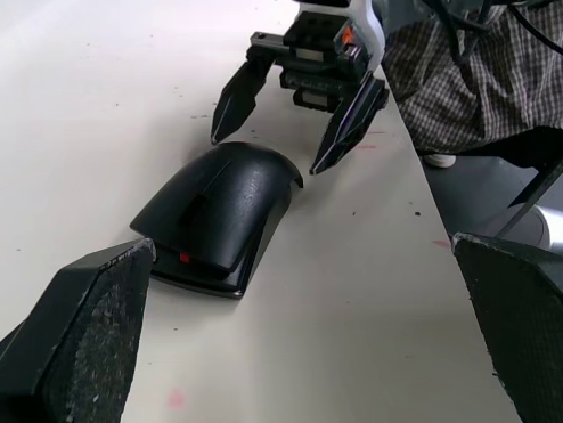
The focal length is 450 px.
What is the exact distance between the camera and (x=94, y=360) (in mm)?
67

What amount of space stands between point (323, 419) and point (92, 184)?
197mm

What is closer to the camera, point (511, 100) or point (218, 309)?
point (218, 309)

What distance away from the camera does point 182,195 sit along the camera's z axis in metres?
0.229

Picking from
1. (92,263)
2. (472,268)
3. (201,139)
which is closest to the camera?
(92,263)

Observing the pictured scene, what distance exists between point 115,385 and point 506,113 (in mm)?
882

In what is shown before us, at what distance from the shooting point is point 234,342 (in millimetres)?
190

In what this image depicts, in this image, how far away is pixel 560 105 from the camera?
797 millimetres

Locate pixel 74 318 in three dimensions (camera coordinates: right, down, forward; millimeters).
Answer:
(-30, 15, 63)

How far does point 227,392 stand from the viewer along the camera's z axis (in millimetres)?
173

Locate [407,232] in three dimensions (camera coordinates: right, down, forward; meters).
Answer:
(0.068, 0.011, 0.248)

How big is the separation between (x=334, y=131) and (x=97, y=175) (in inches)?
6.00

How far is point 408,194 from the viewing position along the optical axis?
0.895 feet

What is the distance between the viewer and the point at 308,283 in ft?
0.713

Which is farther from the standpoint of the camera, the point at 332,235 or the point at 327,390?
the point at 332,235

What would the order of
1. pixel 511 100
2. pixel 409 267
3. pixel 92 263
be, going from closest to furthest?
pixel 92 263
pixel 409 267
pixel 511 100

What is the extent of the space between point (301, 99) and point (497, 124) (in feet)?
2.093

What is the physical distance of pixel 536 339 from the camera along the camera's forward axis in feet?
0.248

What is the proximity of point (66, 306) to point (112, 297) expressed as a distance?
11 mm

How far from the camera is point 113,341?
75 millimetres

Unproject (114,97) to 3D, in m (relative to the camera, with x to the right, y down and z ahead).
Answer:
(-0.138, -0.094, 0.366)

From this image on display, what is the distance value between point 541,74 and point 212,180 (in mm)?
757
